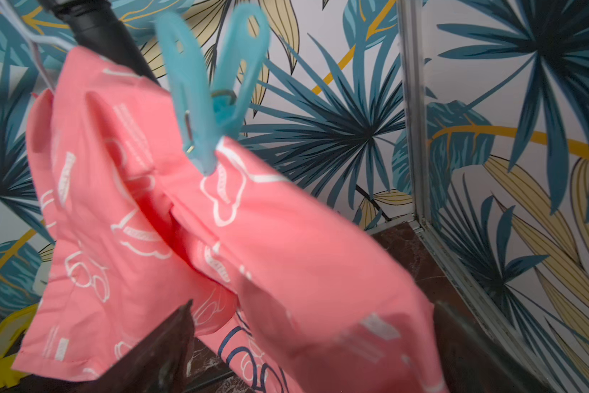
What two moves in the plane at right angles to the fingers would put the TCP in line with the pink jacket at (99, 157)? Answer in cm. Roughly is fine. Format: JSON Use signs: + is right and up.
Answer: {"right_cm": -11, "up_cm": 4}
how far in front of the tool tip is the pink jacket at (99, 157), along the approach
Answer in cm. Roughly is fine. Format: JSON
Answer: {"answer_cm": 5}
